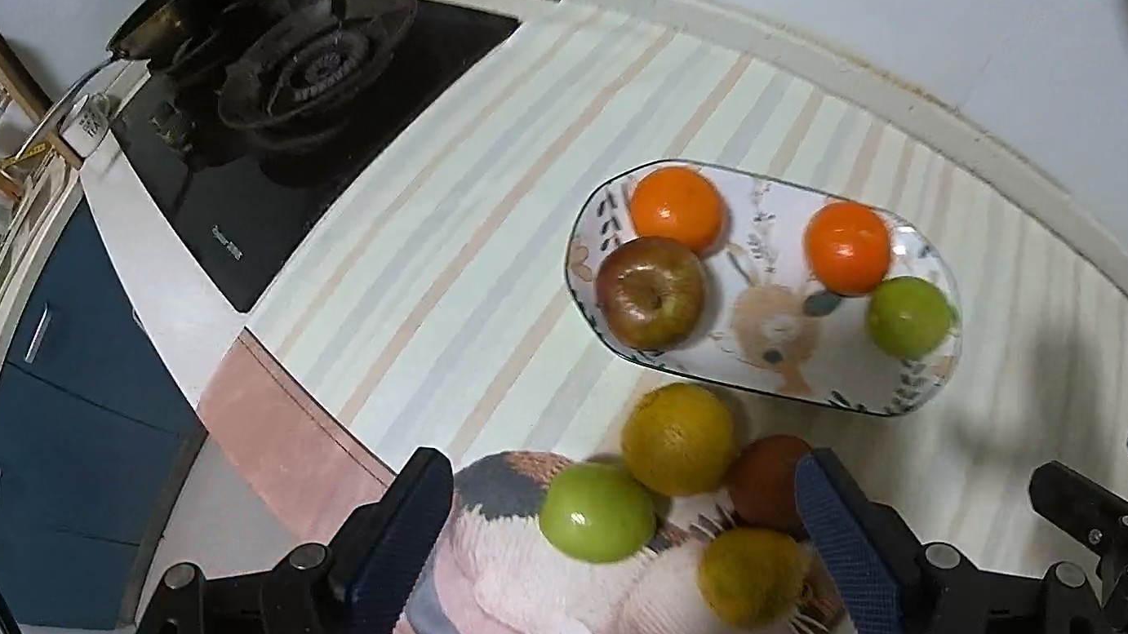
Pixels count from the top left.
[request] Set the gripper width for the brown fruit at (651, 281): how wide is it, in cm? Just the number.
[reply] 5.8
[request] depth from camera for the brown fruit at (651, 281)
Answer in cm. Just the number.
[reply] 26.5
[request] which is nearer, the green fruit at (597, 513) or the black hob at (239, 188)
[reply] green fruit
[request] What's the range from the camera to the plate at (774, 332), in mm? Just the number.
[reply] 316
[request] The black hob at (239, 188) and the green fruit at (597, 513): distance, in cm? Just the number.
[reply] 45.7
